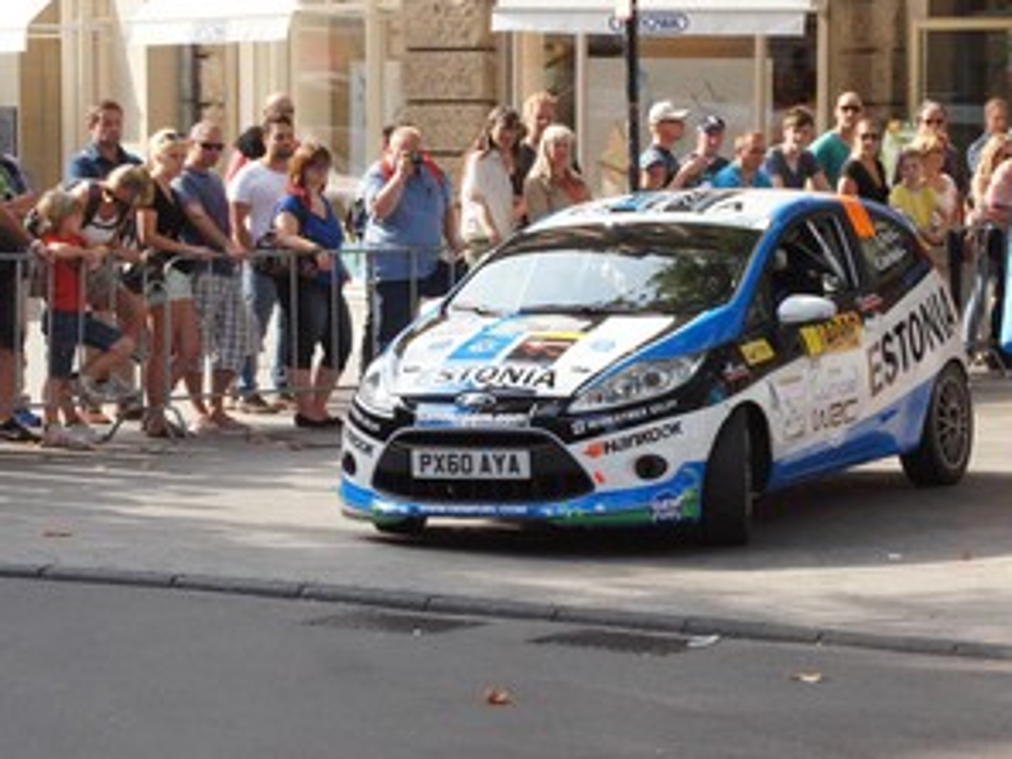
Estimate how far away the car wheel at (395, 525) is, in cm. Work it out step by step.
Edge pixels: (371, 524), (426, 524)
Actual size ~ 25.0 cm
Apparent size = 426 - 371 = 55 px
Focal length ~ 2830 px
Depth = focal length * actual size / apparent size = 2830 * 25.0 / 55 = 1286.4 cm
